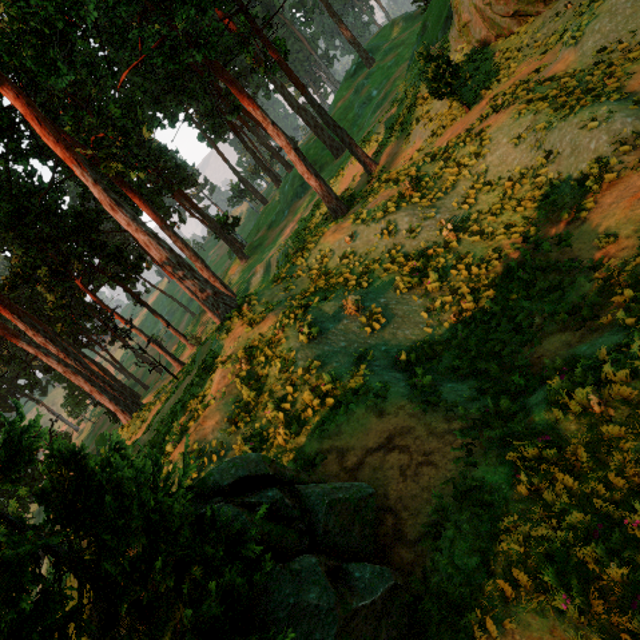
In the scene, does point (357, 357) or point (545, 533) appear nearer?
point (545, 533)

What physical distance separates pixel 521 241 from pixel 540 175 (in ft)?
8.06

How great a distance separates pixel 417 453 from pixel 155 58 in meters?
18.8

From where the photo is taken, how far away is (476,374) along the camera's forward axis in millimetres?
10417

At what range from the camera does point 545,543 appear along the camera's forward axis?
6.09 metres

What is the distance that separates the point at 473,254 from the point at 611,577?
973cm

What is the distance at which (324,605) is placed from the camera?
17.1 feet

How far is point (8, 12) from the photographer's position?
15.7 meters

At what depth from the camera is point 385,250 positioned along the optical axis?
15.5m

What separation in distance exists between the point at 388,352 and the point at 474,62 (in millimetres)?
17876

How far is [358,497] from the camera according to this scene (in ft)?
23.2

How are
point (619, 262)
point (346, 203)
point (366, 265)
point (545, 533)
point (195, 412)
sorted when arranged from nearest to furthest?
point (545, 533), point (619, 262), point (195, 412), point (366, 265), point (346, 203)

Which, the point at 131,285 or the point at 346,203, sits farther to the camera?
the point at 131,285

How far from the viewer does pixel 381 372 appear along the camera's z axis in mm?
11408

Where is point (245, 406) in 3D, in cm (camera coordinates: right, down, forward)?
(-224, 254, 1250)

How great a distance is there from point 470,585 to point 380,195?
14.5 metres

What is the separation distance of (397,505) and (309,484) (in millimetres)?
1958

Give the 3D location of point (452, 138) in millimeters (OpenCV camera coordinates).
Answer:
(5842, -8164, 19496)

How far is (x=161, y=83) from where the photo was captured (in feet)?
128

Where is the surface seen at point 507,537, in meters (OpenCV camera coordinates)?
(2.63, 3.10, 6.48)

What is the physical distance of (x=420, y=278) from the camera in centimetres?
1380

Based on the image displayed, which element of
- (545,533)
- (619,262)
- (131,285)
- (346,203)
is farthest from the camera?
(131,285)

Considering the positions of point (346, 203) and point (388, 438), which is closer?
point (388, 438)
